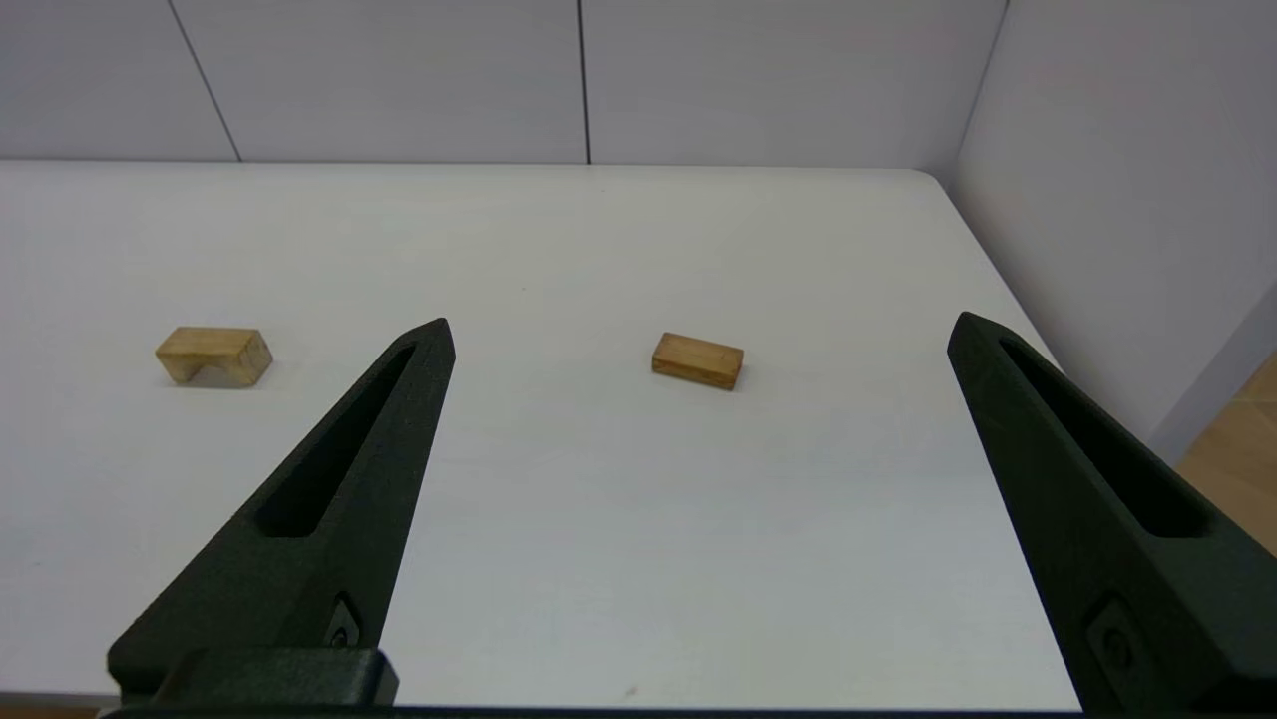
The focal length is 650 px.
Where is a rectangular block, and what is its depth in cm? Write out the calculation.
Pixel: (698, 360)
Opposite edges: (656, 350), (739, 370)
Size in the image = sqrt((739 - 656)^2 + (370 - 350)^2) = 85 px
Physical size ≈ 5.8 cm
Depth = focal length * physical size / size in the image = 650 * 5.8 / 85 = 44.4 cm
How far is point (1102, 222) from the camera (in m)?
0.458
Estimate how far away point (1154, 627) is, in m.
0.073
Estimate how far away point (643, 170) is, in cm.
68.6
